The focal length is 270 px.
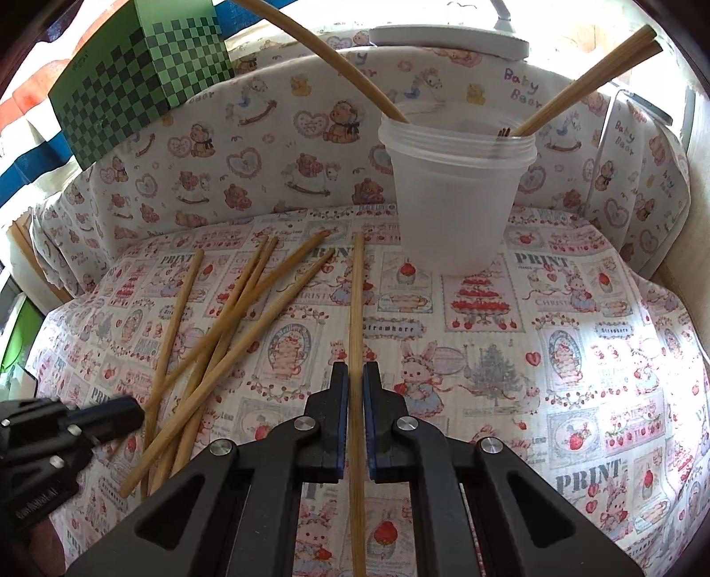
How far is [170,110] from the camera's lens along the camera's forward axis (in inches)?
5.75

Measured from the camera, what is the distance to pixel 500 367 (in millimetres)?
137

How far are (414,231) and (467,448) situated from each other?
0.453 ft

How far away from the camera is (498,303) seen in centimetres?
16.4

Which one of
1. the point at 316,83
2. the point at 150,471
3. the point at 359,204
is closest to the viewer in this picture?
the point at 150,471

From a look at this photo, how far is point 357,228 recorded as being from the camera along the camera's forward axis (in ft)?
0.753

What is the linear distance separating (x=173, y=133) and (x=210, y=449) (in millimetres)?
265

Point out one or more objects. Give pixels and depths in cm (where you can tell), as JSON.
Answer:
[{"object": "strawberry-print cloth", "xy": [554, 355], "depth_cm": 13.3}, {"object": "bear-print cushion wall", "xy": [266, 147], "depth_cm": 20.1}, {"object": "green checkered box", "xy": [142, 75]}, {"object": "translucent plastic cup", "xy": [457, 195], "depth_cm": 13.0}]

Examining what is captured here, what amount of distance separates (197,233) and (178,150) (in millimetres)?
100

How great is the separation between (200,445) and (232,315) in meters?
0.092

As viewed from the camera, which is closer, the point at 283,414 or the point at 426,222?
the point at 283,414

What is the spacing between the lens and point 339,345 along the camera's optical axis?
0.528ft

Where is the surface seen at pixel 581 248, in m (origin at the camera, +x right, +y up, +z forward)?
(0.206, 0.047, 0.180)

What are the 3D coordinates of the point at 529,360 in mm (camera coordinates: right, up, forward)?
(104, -36, 135)

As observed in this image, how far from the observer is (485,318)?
0.520 ft

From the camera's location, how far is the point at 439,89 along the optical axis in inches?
5.94

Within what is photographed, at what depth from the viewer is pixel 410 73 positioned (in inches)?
5.64

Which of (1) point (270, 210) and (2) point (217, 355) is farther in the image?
(1) point (270, 210)
